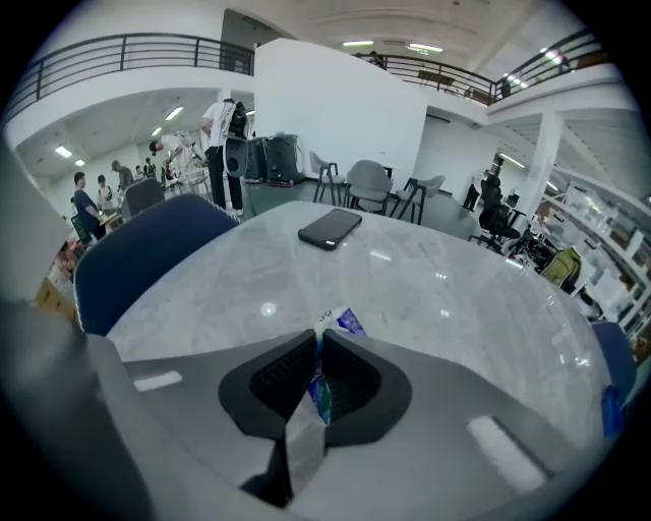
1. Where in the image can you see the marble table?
(x=437, y=285)
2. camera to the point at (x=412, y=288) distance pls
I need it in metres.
roughly 0.196 m
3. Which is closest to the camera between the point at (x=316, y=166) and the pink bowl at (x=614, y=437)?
I don't see a pink bowl.
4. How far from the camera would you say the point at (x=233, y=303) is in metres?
roughly 0.161 m
